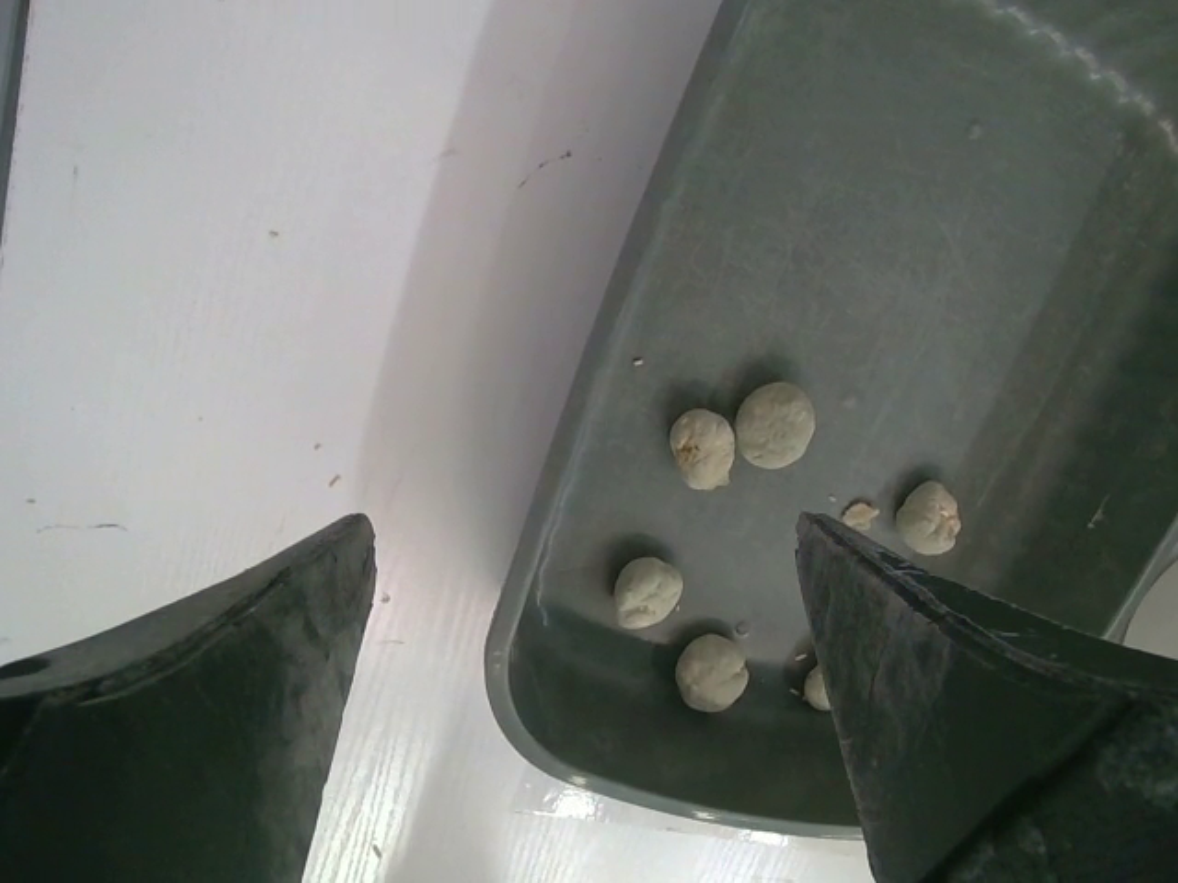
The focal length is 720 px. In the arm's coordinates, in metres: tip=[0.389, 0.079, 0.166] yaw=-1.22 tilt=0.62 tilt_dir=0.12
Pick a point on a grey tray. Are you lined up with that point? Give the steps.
Grey tray: pixel (910, 210)
Where the gripper would land if lowered vertically: (530, 389)
Gap right in the image ≈ 0.158 m
Gap up in the image ≈ 0.069 m
Image right, in the arm's axes = (cos(yaw), sin(yaw)) = (cos(-1.22), sin(-1.22)) = (0.344, -0.939)
Image up, in the arm's axes = (-sin(yaw), cos(yaw)) = (0.939, 0.344)
Move = gap right × image right + gap up × image up = 0.158 × (0.344, -0.939) + 0.069 × (0.939, 0.344) = (0.119, -0.125) m
Target = tip + move = (0.389, 0.079) + (0.119, -0.125) = (0.508, -0.046) m
Distance to move = √(0.119² + (-0.125)²) = 0.173 m
Lined up (within 0.02 m)? 0.173 ≥ 0.02, so no
